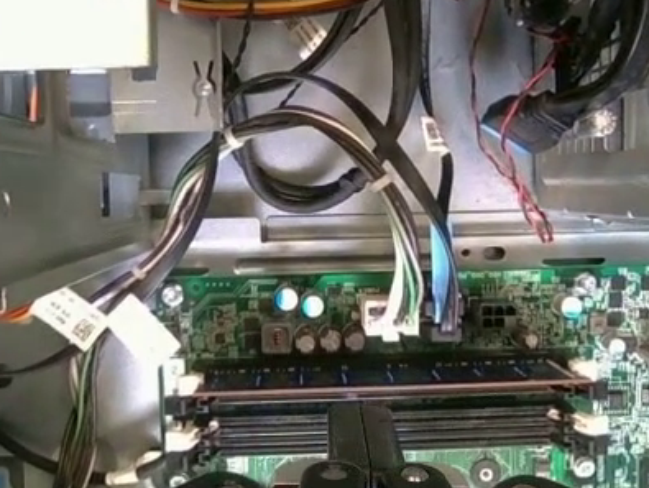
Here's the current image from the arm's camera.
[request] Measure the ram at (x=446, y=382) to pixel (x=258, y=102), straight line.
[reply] 4.9in.
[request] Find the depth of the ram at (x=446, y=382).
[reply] 9.1in.
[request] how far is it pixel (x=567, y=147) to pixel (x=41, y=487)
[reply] 9.4in.
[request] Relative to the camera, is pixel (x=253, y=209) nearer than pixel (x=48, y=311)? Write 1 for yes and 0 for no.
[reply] 0
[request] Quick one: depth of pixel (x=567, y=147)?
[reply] 8.9in.
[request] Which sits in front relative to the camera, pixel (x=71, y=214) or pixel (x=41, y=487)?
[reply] Pixel (x=71, y=214).
